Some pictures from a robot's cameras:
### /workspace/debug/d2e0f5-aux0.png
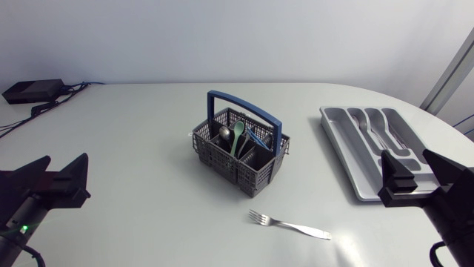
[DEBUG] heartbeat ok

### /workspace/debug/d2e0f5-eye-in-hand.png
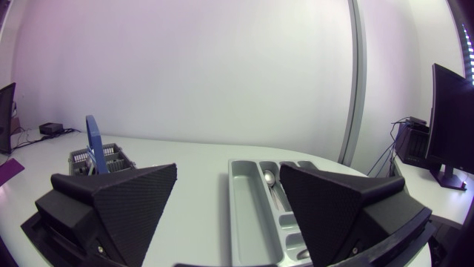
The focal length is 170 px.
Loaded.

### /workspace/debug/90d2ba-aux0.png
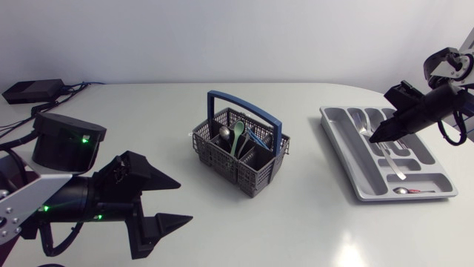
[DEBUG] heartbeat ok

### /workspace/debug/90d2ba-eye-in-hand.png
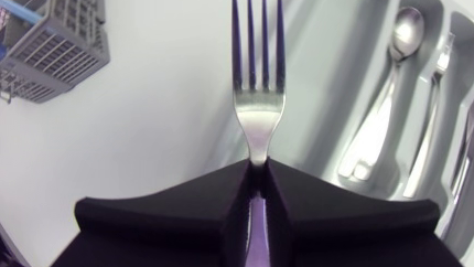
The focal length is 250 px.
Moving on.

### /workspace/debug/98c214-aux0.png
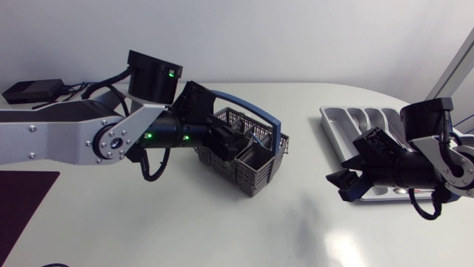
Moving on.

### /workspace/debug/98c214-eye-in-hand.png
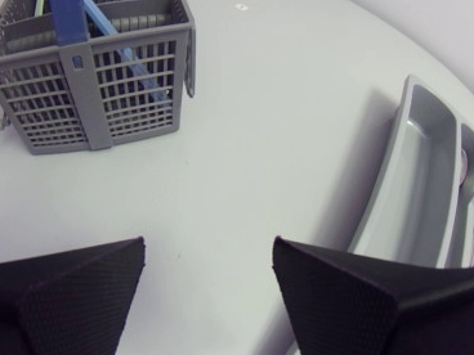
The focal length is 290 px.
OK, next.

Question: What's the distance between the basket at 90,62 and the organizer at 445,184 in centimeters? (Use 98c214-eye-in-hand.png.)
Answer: 33.5cm

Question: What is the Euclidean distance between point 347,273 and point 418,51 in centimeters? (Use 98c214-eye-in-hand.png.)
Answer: 60.2cm

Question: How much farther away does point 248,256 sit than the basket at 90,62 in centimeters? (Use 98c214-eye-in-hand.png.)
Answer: 7.1cm

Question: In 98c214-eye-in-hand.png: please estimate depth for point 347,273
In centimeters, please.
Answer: 6.6cm

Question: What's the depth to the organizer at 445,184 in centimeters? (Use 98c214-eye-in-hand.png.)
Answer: 25.4cm

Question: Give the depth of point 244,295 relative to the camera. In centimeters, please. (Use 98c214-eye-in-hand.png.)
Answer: 20.8cm

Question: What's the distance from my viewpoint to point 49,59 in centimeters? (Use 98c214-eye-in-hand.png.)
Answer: 13.9cm

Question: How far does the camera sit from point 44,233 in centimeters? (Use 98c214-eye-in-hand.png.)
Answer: 19.4cm

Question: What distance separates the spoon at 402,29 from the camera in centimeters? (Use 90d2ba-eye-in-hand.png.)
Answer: 20.6cm

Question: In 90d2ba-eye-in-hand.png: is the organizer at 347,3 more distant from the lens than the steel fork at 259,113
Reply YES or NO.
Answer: YES

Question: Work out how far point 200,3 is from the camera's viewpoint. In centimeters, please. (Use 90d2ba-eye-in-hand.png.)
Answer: 26.1cm

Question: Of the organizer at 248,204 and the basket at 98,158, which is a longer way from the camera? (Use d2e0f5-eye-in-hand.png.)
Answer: the organizer

